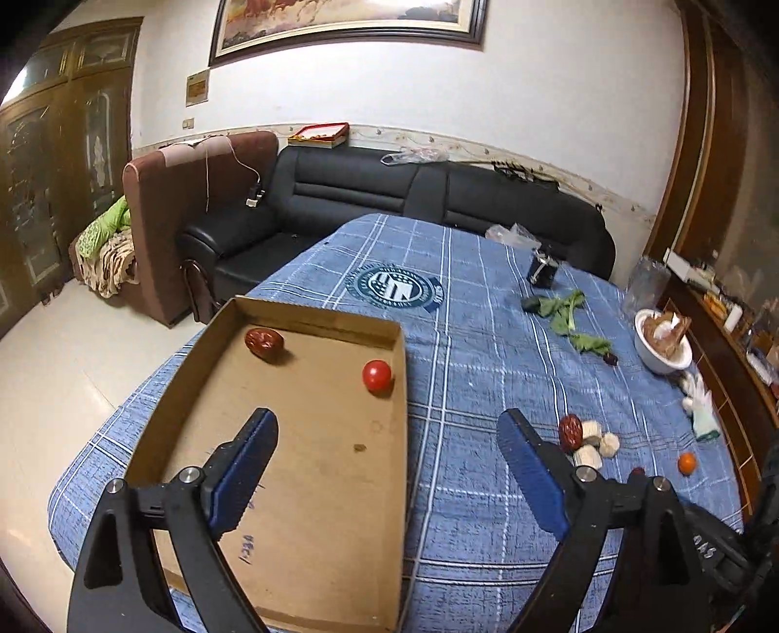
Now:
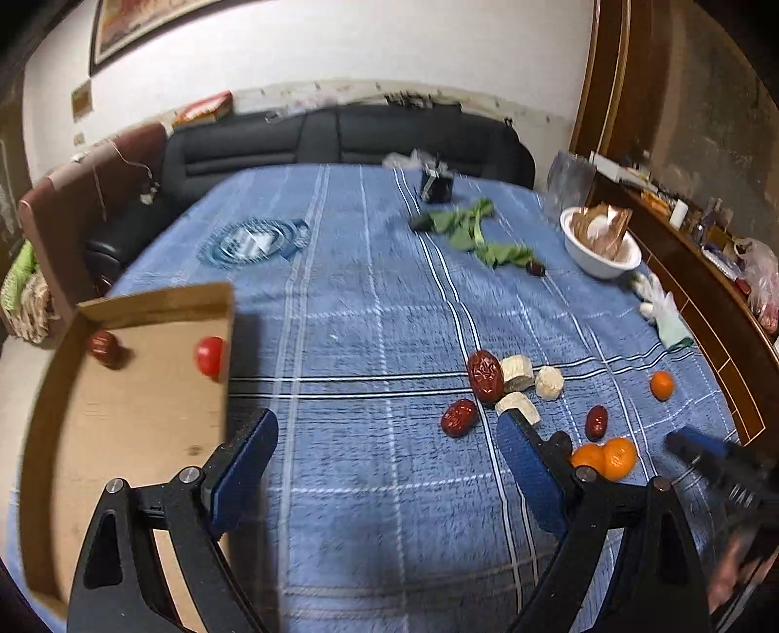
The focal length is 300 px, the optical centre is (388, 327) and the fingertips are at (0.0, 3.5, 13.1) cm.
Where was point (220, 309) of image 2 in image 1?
[386, 342]
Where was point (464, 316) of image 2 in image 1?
[560, 388]
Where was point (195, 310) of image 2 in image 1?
[357, 336]
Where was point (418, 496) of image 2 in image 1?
[520, 504]
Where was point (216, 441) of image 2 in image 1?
[388, 446]
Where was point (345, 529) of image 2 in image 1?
[471, 519]
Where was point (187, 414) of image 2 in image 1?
[354, 419]
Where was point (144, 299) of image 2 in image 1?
[313, 314]
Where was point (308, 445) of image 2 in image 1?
[451, 458]
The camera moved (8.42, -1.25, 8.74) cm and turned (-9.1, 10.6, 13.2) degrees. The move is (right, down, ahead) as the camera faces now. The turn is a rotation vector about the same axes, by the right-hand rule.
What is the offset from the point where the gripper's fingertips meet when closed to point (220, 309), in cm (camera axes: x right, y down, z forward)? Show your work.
Same point in image 1: (386, 342)
Lens distortion: too large to triangulate
Estimated depth ≈ 24.6 cm
Right of the camera ≈ -15.5 cm
Down from the camera ≈ -1.7 cm
Offset = (right, down, depth) − fingertips = (-15.5, -1.7, 24.6) − (0.0, 3.5, 13.1) = (-15.5, -5.2, 11.5) cm
Between the fingers? no
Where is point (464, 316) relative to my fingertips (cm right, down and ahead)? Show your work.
Same point in image 1: (560, 388)
Lens distortion: too large to triangulate
Estimated depth ≈ 28.1 cm
Right of the camera ≈ 7.3 cm
Down from the camera ≈ -1.1 cm
Offset = (right, down, depth) − fingertips = (7.3, -1.1, 28.1) − (0.0, 3.5, 13.1) = (7.3, -4.6, 15.0) cm
Between the fingers? no
